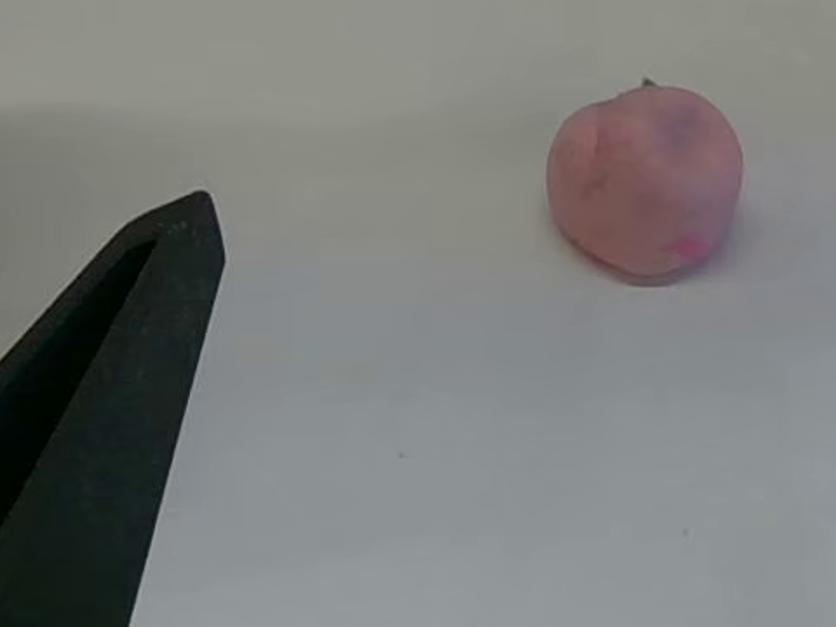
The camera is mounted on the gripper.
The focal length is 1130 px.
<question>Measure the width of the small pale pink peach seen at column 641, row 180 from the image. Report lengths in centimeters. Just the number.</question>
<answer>6.5</answer>
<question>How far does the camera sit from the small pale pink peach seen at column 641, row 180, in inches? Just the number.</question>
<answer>14.3</answer>
